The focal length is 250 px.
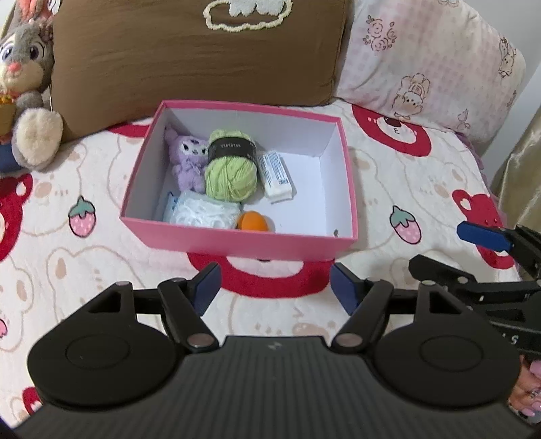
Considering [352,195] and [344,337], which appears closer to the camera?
[344,337]

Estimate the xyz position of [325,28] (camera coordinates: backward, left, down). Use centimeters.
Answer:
(-38.3, -10.0, -34.8)

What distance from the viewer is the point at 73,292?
291 millimetres

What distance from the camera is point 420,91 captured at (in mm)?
502

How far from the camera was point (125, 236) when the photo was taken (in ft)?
1.16

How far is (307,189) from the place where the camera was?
0.44 meters

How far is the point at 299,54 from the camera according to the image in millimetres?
417

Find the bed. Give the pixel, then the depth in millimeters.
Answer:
(84, 287), 300 millimeters

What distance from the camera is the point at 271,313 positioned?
33.4 centimetres

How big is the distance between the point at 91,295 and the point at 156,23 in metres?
0.47

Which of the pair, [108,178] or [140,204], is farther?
[108,178]

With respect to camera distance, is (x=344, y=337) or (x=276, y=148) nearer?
(x=344, y=337)

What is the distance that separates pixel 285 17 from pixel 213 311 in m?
0.49

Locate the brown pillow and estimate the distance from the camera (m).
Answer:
(189, 64), 0.387 m

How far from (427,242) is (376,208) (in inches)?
5.11

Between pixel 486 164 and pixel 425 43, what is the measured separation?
0.82 m

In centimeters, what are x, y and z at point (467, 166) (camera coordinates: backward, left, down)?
(-53.8, -53.5, -12.0)

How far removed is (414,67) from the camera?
0.46 metres

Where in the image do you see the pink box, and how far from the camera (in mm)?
[236, 241], 306 mm

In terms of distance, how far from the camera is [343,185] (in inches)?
13.95
